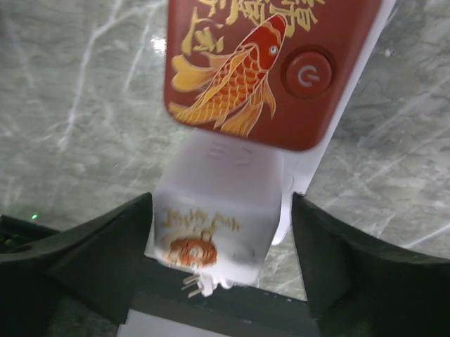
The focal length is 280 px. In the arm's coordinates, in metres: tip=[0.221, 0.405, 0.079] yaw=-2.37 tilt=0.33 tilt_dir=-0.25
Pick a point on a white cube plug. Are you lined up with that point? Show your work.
White cube plug: pixel (214, 186)
Spot straight below the gripper: (220, 201)
Offset right in the image: about 0.003 m
Offset up in the image: about 0.025 m
Image right, in the arm's axes = (cos(yaw), sin(yaw)) = (cos(-2.37), sin(-2.37)) = (-0.717, -0.697)
Image up, in the arm's axes = (-sin(yaw), cos(yaw)) = (0.697, -0.717)
Move = offset right * image right + offset up * image up = 0.003 * (-0.717, -0.697) + 0.025 * (0.697, -0.717) = (0.015, -0.020) m
New position = tip + move = (0.221, 0.405) + (0.015, -0.020) = (0.236, 0.385) m
Distance to move = sqrt(0.015^2 + (-0.020)^2) = 0.025 m
Lined up (within 0.02 m)? 0.025 >= 0.02, so no
